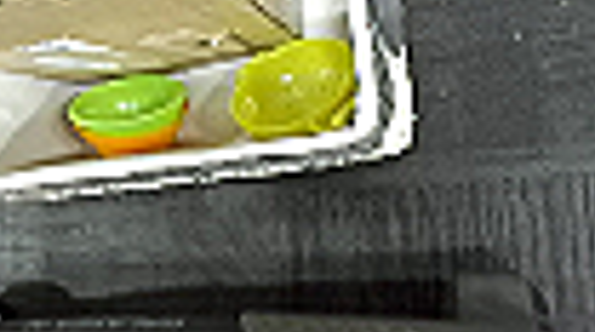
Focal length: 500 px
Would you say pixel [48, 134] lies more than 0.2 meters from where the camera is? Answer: Yep
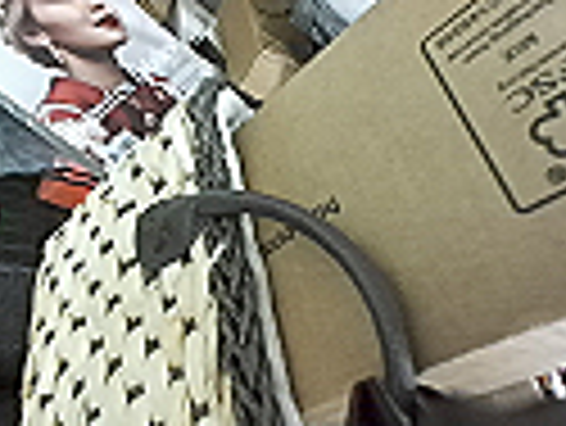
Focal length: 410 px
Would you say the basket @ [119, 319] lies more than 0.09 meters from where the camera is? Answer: Yep
